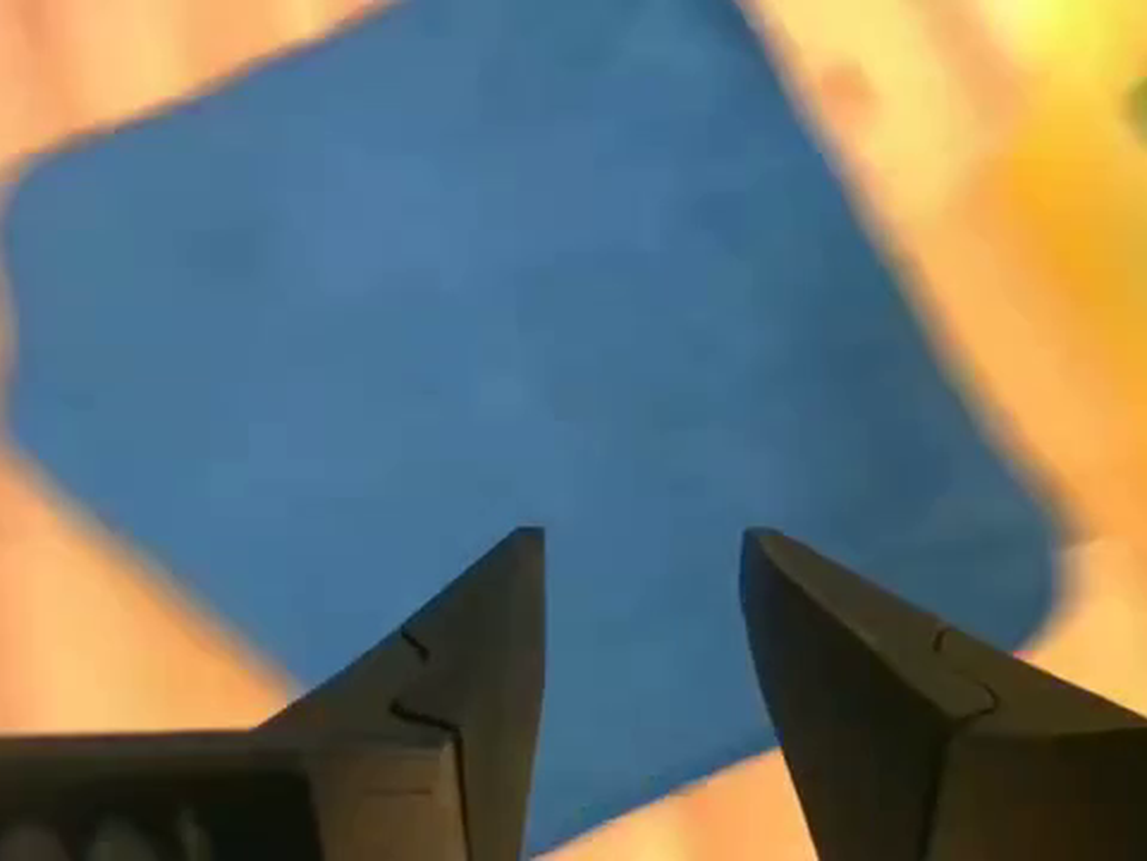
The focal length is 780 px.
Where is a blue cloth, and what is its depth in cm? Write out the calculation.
Position in the image: (457, 290)
Edge pixels: (158, 561), (875, 250)
Apparent size = √((875 − 158)² + (561 − 250)²) = 782 px
Real size ≈ 24.0 cm
Depth = focal length × real size / apparent size = 780 × 24.0 / 782 = 23.9 cm
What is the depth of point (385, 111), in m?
0.27
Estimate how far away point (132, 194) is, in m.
0.28
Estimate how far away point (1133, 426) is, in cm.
21.1
